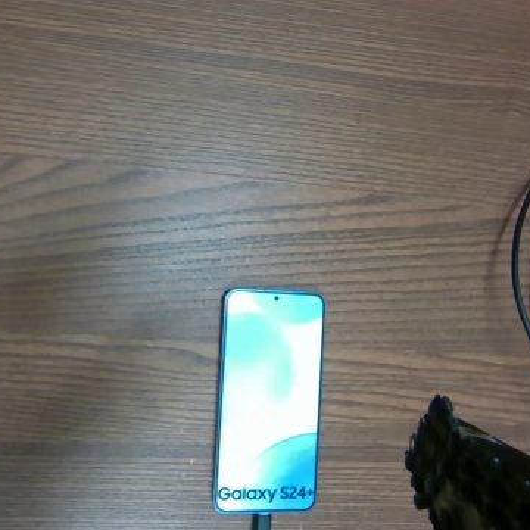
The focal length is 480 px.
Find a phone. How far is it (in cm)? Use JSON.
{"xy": [274, 318], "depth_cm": 34.4}
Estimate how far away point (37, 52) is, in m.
0.330
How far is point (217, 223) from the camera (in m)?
0.348
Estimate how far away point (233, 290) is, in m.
0.341
